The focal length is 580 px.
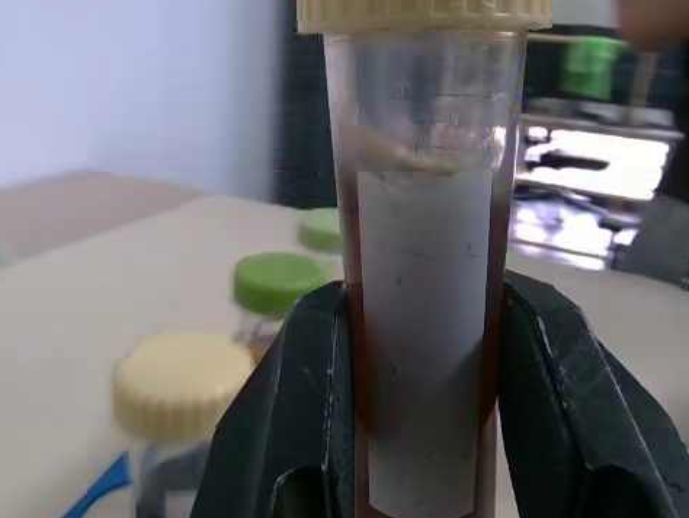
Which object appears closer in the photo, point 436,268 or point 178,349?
point 436,268

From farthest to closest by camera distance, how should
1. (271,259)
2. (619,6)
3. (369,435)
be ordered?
(619,6)
(271,259)
(369,435)

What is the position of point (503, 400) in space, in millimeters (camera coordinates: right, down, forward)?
(23, 21, 84)

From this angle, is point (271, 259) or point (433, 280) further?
point (271, 259)

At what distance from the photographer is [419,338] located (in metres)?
0.079

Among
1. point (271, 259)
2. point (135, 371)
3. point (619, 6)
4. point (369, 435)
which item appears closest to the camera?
point (369, 435)

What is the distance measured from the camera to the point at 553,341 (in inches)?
2.86

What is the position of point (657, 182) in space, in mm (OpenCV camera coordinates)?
(380, -93, 677)

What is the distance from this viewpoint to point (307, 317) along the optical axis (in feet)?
0.265

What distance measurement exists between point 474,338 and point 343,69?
4.0cm

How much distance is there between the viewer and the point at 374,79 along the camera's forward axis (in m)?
0.070

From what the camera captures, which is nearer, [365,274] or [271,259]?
[365,274]

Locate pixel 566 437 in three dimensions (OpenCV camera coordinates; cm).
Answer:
(2.4, 1.9, 6.0)

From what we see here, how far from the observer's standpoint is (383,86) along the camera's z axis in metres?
0.070

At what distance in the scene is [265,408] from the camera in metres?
0.065

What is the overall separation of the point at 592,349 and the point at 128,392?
0.112 metres

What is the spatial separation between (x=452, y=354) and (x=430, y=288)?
0.010m

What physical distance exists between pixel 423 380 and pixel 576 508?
2.7 cm

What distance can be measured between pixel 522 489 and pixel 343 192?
0.152 feet

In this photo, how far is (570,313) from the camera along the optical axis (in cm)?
7.8

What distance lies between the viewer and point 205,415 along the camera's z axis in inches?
5.71

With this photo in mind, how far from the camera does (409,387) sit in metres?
0.082
